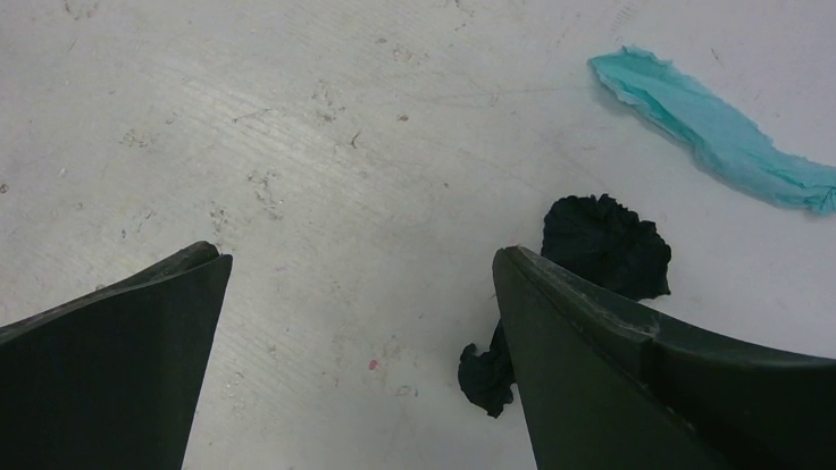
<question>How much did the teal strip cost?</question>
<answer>The photo can't show what the teal strip cost.</answer>
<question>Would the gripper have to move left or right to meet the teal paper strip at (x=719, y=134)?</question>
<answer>Right.</answer>
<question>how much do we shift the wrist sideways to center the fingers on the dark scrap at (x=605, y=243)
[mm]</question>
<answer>Right 122 millimetres.</answer>
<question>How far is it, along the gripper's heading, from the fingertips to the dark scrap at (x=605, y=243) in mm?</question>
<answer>57 millimetres.</answer>
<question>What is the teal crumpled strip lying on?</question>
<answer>A scuffed, pale surface</answer>
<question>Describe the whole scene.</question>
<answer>A scuffed, whitish surface with small marks and specks is seen from above, with two dark gripper fingers reaching in from the lower left and lower right. Crumpled black material lies partly hidden behind the right finger, and a wrinkled teal strip lies at the upper right.</answer>
